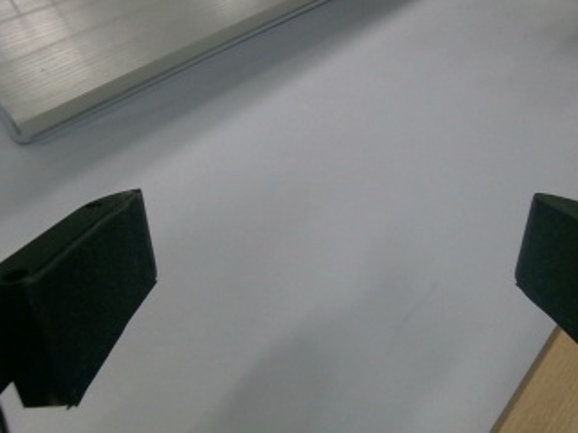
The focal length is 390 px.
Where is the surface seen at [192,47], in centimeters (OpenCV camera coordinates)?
(-6.2, -10.9, 25.5)

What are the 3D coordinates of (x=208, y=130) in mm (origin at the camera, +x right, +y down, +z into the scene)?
(-46, -49, 227)

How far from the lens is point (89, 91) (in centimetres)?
22.8

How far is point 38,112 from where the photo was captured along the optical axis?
0.218 meters

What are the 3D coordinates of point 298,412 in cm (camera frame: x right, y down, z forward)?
(0.4, 6.8, 13.6)

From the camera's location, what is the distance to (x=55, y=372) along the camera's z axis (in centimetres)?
6.5

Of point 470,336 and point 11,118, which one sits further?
point 11,118

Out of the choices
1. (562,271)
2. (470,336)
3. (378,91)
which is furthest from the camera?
(378,91)

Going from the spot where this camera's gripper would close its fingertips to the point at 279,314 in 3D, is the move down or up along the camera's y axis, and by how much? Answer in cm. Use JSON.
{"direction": "down", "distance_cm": 3.8}

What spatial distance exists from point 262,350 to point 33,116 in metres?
0.178

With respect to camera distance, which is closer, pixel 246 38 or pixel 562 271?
pixel 562 271

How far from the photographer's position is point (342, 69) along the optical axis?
0.847 ft

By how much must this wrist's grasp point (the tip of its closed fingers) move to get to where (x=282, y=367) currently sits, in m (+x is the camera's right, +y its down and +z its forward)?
(-0.018, 0.054, 0.035)

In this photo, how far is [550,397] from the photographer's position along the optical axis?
13.4 cm

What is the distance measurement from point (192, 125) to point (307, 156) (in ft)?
0.234

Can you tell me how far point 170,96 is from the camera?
247mm

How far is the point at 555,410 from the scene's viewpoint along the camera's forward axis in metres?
0.132

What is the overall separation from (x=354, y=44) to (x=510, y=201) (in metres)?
0.158

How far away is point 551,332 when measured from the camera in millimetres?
148

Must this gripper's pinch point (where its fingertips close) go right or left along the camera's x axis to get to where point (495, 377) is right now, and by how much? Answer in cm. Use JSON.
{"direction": "right", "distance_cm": 6.0}

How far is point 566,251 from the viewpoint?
3.01 inches

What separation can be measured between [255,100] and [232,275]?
0.396 ft

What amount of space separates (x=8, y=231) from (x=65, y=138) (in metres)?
0.064

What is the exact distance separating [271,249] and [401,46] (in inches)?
7.42

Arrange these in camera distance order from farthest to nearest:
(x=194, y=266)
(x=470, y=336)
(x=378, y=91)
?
(x=378, y=91) > (x=194, y=266) > (x=470, y=336)

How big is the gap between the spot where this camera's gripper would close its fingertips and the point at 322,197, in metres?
0.084

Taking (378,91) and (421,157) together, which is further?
(378,91)
